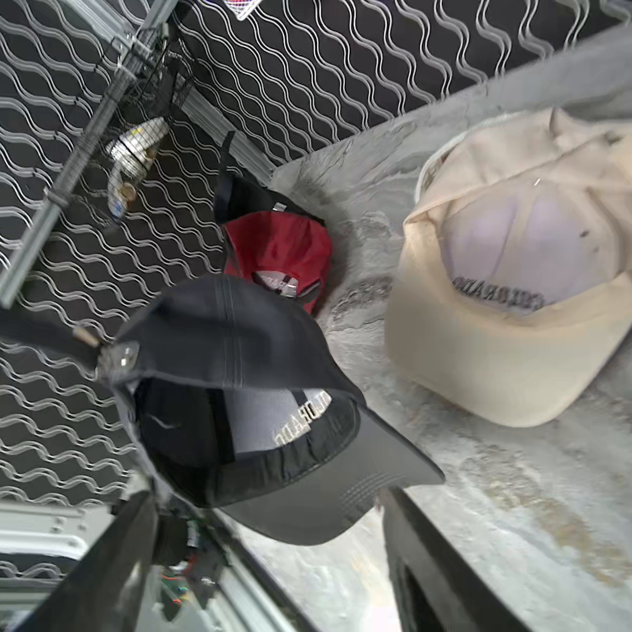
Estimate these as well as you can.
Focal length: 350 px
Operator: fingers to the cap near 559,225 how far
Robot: approximately 15 inches
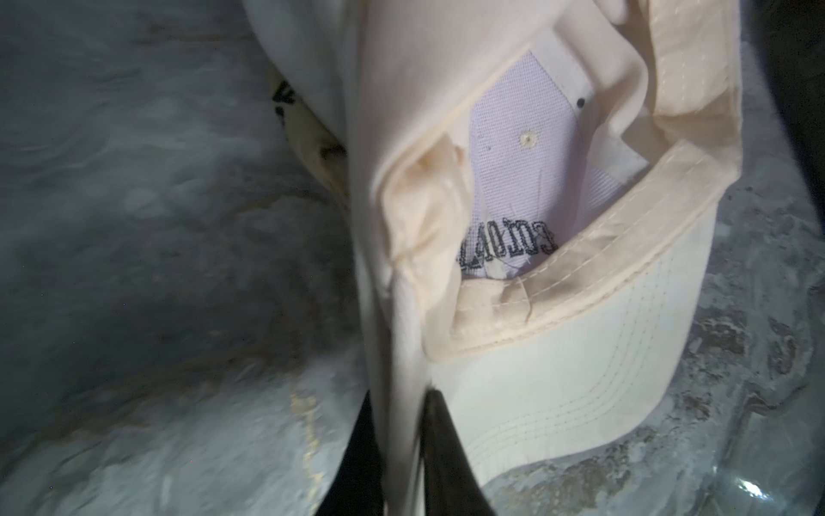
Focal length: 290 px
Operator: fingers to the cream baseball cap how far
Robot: approximately 6 inches
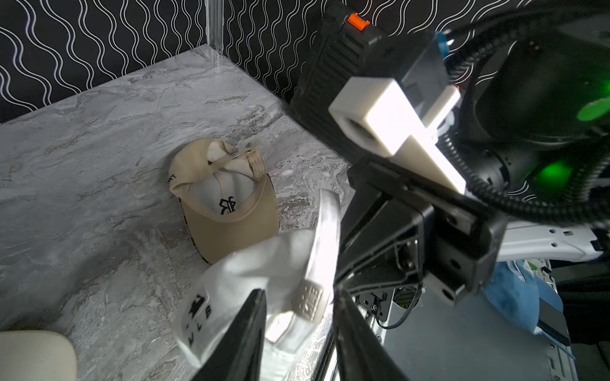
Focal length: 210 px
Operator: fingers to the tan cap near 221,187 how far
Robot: approximately 16 inches
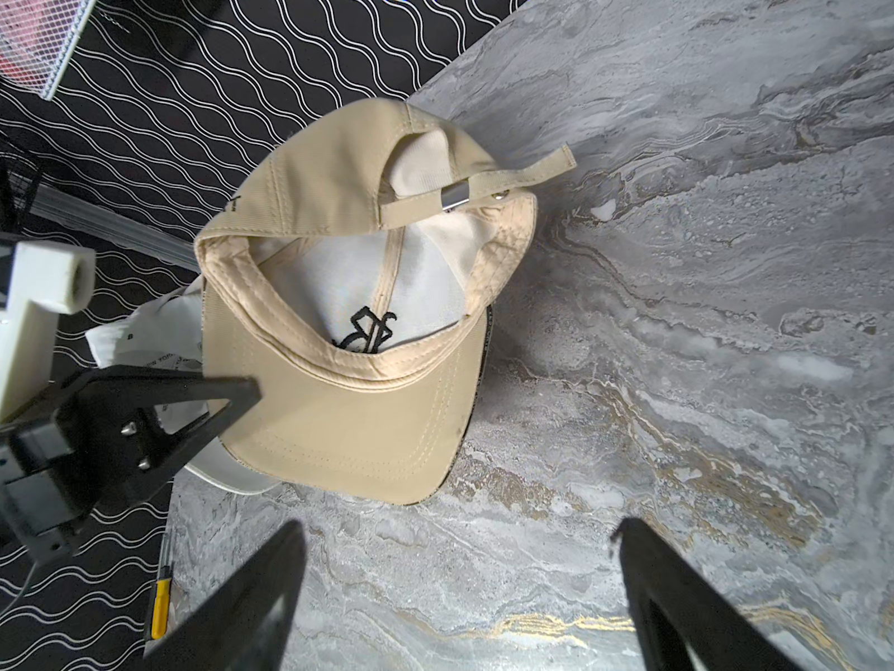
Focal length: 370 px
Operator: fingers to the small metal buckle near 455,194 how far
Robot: approximately 7 inches
